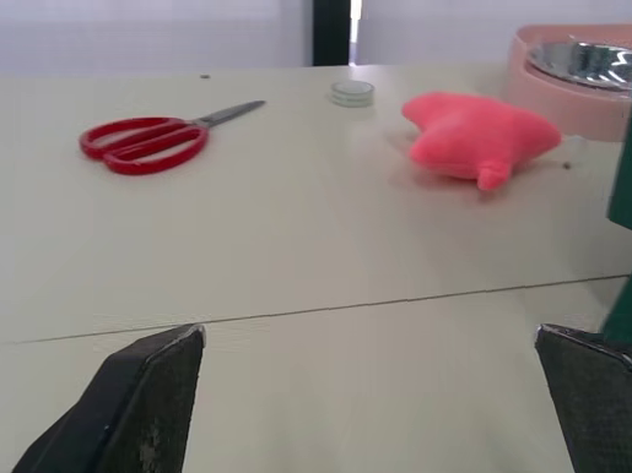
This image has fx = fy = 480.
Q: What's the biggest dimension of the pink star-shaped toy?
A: It's 4.0 inches long.
